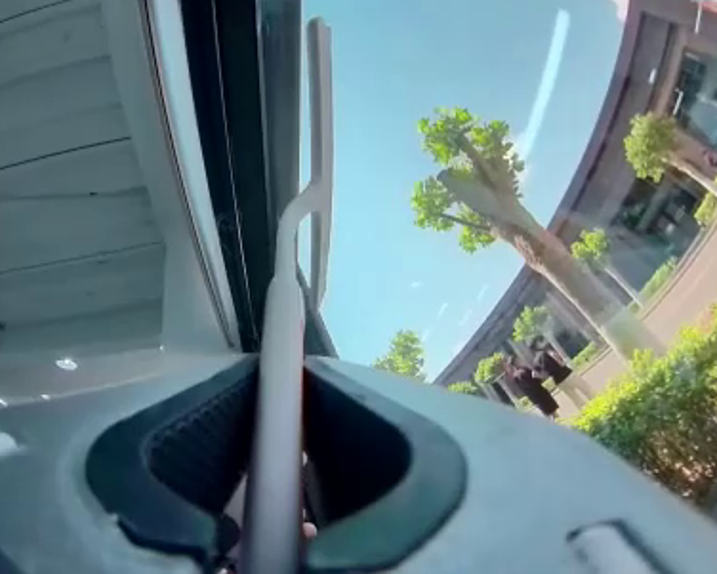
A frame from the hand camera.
quick q: point (21, 235) farther from cam than point (229, 102)?
yep
quick q: point (111, 327) farther from cam than point (65, 39)?
yep
quick q: point (77, 94) farther from cam than point (71, 309)?
nope
How far apart are point (21, 235) and point (229, 102) in real space, point to point? Measure in cm. Number only.
187.8
How far back from the lens is point (176, 327)? Measure in cm. Number only.
78.6
Determine the distance from point (176, 327) to point (65, 39). Measure in cm. Number only.
132.4
